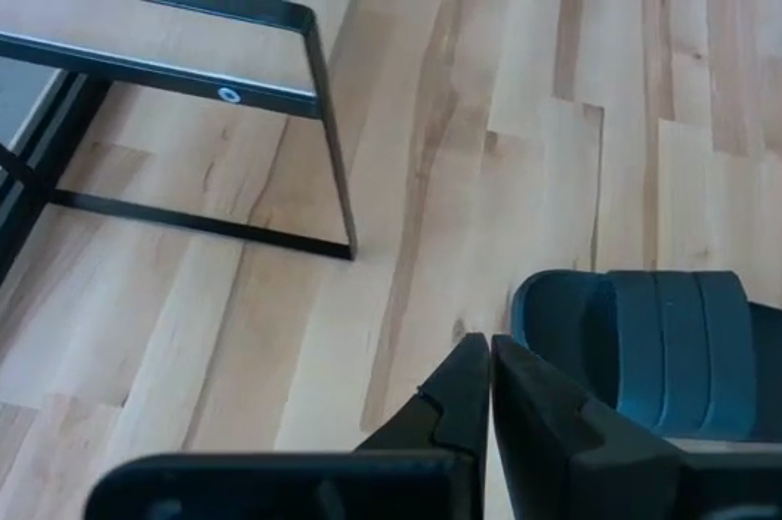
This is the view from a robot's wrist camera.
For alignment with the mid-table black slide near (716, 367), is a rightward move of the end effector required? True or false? True
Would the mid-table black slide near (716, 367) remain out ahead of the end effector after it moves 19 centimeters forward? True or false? False
